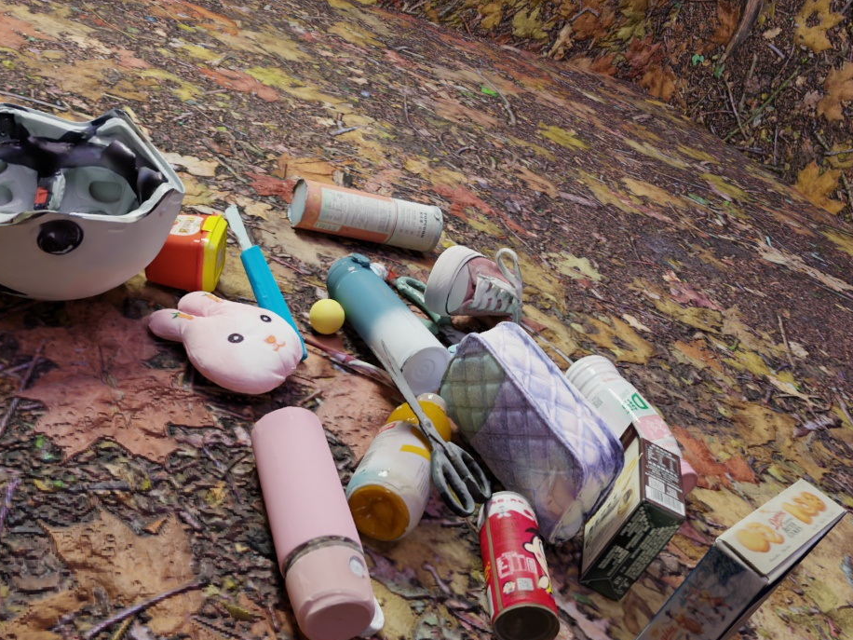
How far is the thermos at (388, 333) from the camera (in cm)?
96.9
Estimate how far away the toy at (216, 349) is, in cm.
86.6
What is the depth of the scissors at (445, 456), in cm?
75.7
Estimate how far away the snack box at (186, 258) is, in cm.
95.7
